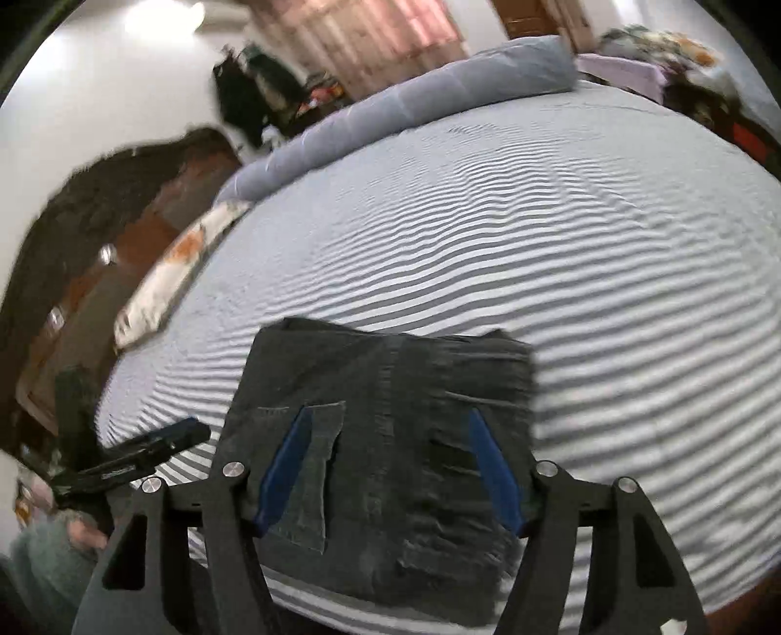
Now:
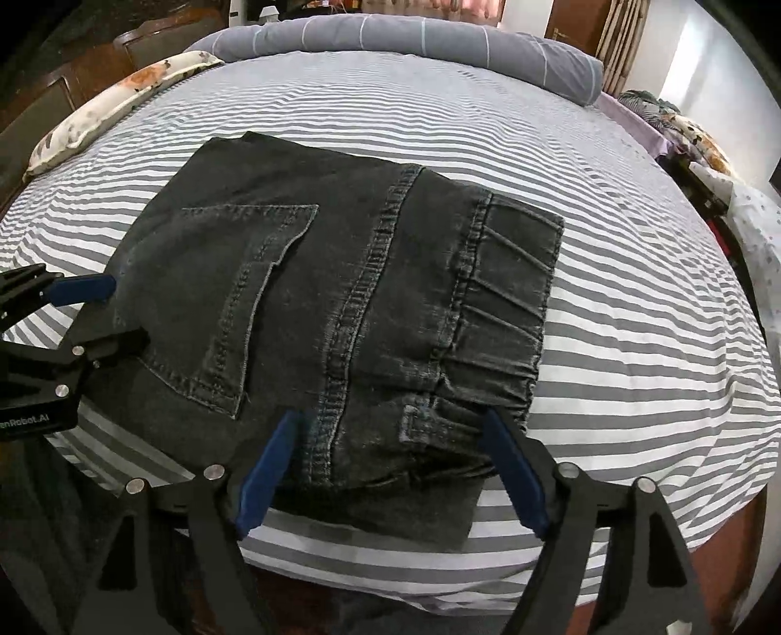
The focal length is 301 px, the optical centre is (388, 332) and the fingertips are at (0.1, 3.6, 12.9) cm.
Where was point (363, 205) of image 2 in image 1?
[369, 393]
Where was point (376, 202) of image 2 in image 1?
[376, 389]
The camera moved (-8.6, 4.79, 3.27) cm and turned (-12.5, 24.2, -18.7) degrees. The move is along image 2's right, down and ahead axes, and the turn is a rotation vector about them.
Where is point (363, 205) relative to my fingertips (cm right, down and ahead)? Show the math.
In image 1: (369, 393)
Lens distortion: small
Corrected for the turn = (369, 393) rotated by (12.5, -24.2, 18.7) degrees = (222, 297)
Shift in x = 222 - 363 = -141 px
Pixels from centre = 222 - 388 = -166 px
Depth = (focal length * move right - pixels from centre * move ahead) / shift = (301 * (-8.6) - (-166) * 3.27) / (-141) = (-2588.6 - (-542.82)) / (-141) = -2045.78 / (-141) = 14.5 cm
Right of the camera: about -1.3 cm
Down from the camera: about -6.5 cm
Offset = (right, down, depth) - fingertips = (-1.3, -6.5, 14.5) - (0.1, 3.6, 12.9) = (-1.4, -10.1, 1.6) cm
Between the fingers? no
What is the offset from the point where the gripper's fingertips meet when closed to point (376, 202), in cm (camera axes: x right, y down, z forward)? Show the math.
In image 1: (376, 389)
Lens distortion: small
Corrected for the turn = (376, 389) rotated by (12.5, -24.2, 18.7) degrees = (232, 296)
Shift in x = 232 - 376 = -144 px
Pixels from centre = 232 - 388 = -156 px
Depth = (focal length * move right - pixels from centre * move ahead) / shift = (301 * (-8.6) - (-156) * 3.27) / (-144) = (-2588.6 - (-510.12)) / (-144) = -2078.48 / (-144) = 14.4 cm
Right of the camera: about -0.6 cm
Down from the camera: about -6.6 cm
Offset = (right, down, depth) - fingertips = (-0.6, -6.6, 14.4) - (0.1, 3.6, 12.9) = (-0.7, -10.2, 1.5) cm
Between the fingers? no
